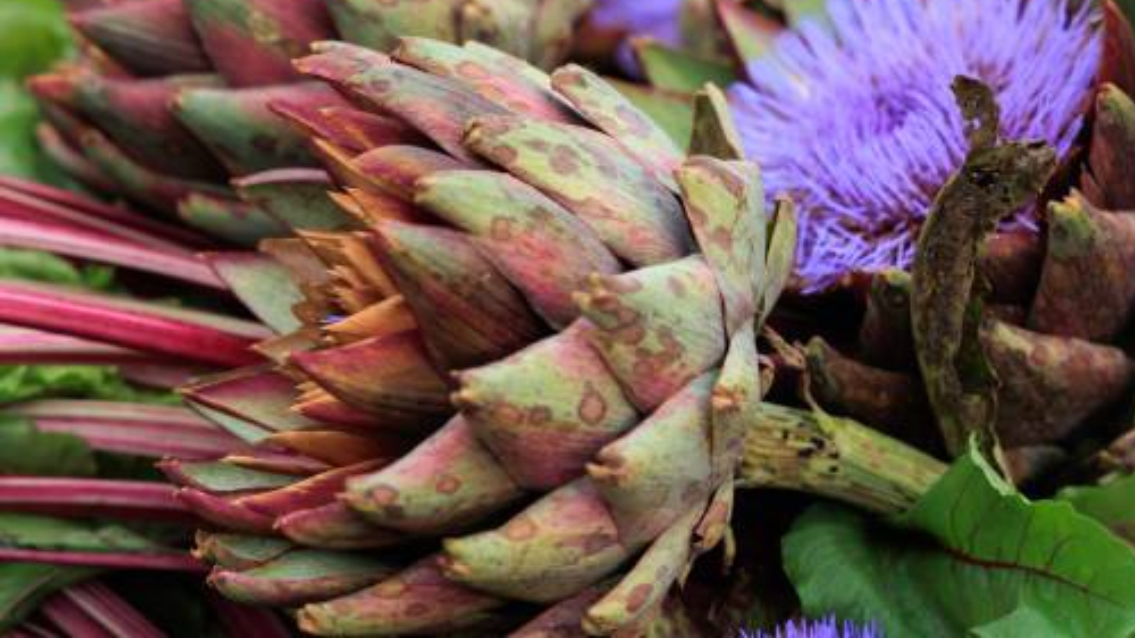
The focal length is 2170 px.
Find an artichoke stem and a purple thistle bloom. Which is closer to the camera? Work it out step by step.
Artichoke stem: pixel (834, 459), depth ≈ 39.6 cm
Purple thistle bloom: pixel (902, 103), depth ≈ 43.8 cm
Compare the depths: 39.6 < 43.8
Closer to the camera: artichoke stem
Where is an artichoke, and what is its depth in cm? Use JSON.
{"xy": [897, 141], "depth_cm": 43.0}
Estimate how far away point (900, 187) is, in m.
0.427
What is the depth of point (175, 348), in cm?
41.6
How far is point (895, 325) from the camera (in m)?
0.404
